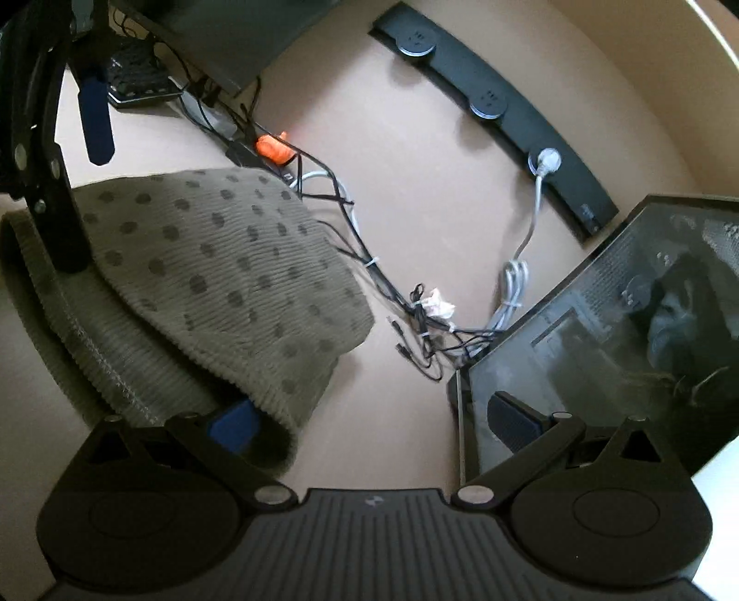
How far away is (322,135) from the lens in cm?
48.7

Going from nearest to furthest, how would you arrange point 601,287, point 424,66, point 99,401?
point 99,401, point 601,287, point 424,66

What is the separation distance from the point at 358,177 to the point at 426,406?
345 millimetres

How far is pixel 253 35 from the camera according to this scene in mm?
338

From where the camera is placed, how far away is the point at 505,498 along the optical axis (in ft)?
0.177

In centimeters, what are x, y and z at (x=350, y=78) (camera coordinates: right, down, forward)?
(-3.8, -37.0, 45.4)

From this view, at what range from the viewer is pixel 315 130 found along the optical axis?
0.486 metres

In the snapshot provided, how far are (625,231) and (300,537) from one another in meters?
0.491

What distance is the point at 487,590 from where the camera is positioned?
3.3 centimetres

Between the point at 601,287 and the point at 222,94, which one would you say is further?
the point at 222,94

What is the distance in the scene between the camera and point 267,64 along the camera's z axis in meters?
0.351

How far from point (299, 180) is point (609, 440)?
1.428ft

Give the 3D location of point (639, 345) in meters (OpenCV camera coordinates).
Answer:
(0.242, 0.029, 0.246)

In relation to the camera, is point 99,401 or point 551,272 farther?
point 551,272

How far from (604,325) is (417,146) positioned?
1.176ft

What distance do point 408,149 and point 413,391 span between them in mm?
348

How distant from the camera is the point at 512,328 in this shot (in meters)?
0.445

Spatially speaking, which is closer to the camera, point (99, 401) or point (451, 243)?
point (99, 401)

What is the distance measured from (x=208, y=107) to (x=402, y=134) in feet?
1.065

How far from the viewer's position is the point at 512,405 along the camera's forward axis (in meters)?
0.109

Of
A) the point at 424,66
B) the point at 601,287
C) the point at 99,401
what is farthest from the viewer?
the point at 424,66

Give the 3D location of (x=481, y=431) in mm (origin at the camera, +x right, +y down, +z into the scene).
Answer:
(106, 119, 320)

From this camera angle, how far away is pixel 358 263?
0.503 m
